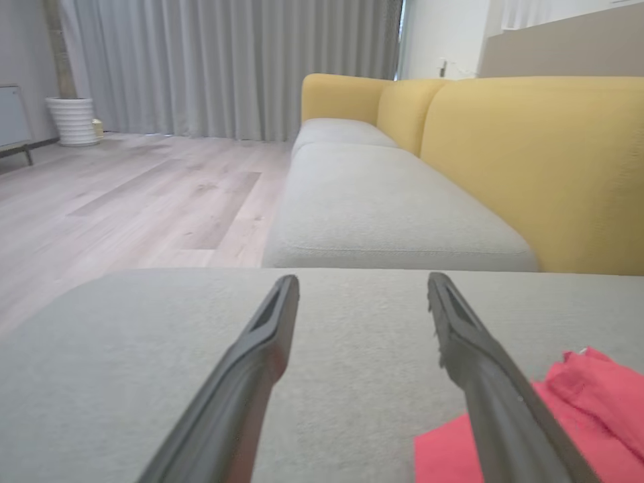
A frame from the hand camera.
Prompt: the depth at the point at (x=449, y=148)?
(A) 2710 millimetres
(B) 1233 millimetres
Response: (B)

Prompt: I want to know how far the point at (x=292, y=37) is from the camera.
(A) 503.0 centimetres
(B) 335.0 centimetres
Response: (B)

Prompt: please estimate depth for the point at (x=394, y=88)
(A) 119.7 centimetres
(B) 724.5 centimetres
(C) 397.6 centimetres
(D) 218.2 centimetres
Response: (D)

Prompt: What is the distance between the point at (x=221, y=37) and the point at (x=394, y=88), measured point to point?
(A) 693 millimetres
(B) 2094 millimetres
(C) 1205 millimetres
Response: (B)

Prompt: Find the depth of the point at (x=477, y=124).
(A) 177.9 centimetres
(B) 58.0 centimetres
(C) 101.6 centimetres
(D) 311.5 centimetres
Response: (C)

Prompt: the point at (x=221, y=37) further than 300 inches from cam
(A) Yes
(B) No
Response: (B)

